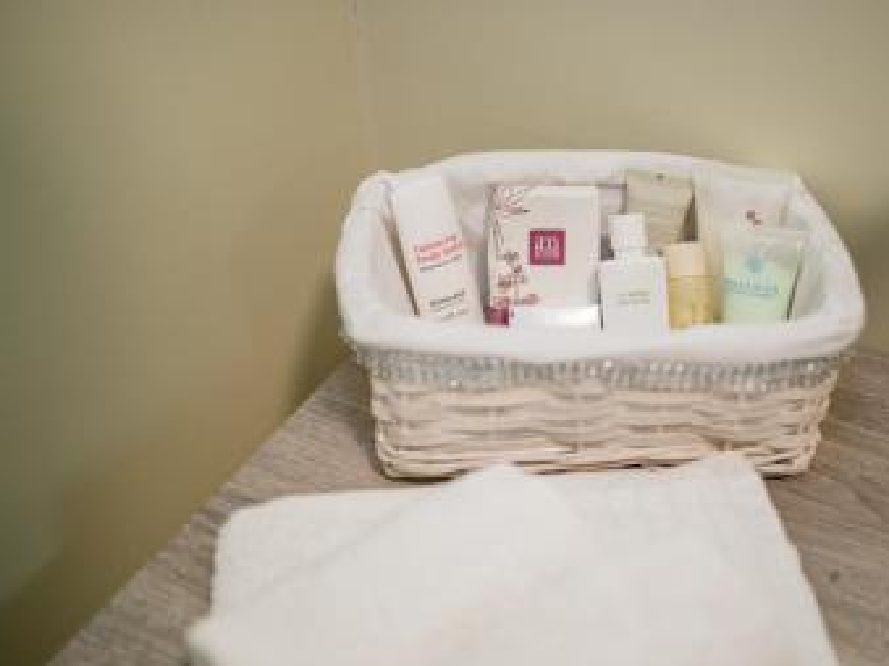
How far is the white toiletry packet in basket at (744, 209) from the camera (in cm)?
59.3
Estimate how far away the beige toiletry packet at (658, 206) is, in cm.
60.8
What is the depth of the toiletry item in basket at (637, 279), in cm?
57.9
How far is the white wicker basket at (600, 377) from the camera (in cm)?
49.7
